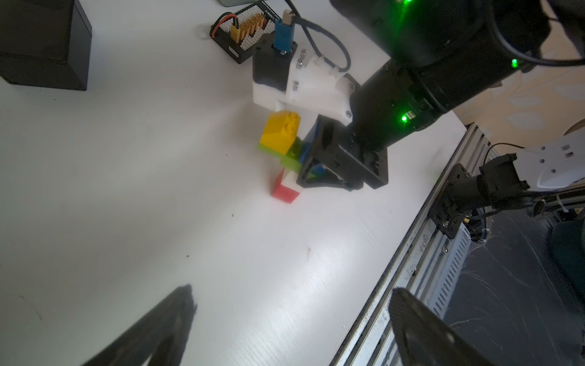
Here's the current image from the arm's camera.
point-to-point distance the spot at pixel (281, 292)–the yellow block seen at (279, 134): 0.19 metres
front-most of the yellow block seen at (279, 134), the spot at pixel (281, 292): the yellow block seen at (279, 134)
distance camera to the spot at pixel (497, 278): 0.44 metres
